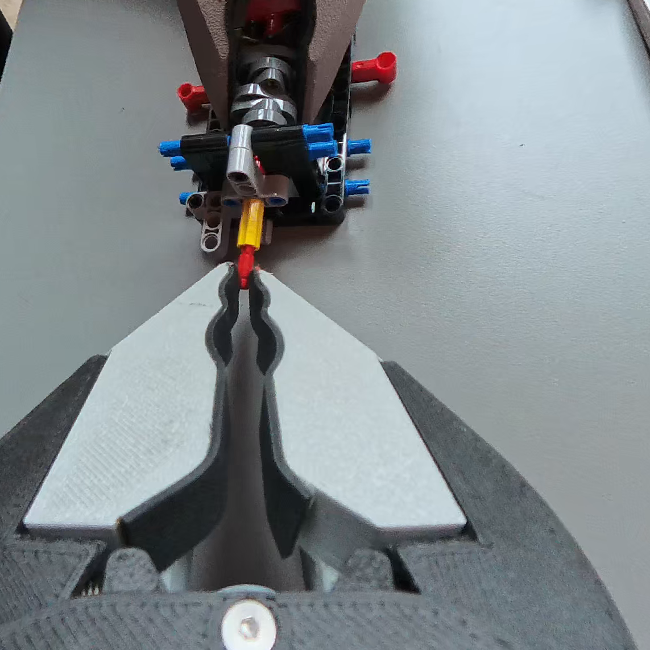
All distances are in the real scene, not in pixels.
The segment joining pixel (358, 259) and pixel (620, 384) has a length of 8.1 centimeters.
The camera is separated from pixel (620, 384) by 14.1 centimeters.
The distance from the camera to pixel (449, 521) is 7.0 centimeters.
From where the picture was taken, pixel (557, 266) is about 15.2 centimeters away.
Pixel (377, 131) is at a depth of 17.4 centimeters.
